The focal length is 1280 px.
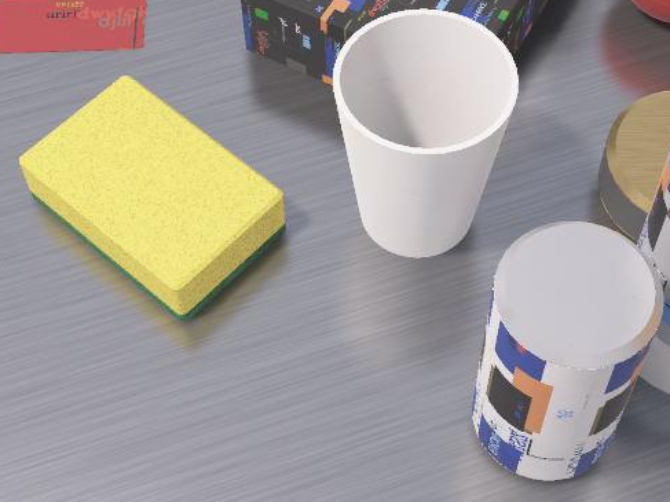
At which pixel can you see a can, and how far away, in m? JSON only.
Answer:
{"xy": [563, 347], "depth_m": 0.482}

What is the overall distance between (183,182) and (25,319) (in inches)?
4.04

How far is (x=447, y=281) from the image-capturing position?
63.9cm

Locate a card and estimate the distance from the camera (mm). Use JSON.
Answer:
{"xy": [69, 15], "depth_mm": 734}

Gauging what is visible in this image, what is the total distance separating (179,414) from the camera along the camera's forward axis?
1.979 feet

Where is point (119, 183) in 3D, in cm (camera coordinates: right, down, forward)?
(-10.6, -3.3, 63.2)

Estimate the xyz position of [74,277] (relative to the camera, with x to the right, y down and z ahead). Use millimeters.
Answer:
(-130, 13, 644)

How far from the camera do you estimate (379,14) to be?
663mm

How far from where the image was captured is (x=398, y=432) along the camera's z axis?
59.7 centimetres

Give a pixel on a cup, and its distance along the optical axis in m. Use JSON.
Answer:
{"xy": [423, 105], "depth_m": 0.637}

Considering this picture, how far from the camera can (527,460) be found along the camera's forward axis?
56.4 centimetres

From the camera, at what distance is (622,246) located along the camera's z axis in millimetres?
505

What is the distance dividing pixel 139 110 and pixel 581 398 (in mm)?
280

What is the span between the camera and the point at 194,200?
626 millimetres

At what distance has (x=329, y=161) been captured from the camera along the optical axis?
0.678 metres

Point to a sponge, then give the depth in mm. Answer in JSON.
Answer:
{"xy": [154, 195], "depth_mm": 627}

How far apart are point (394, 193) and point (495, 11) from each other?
0.444 feet
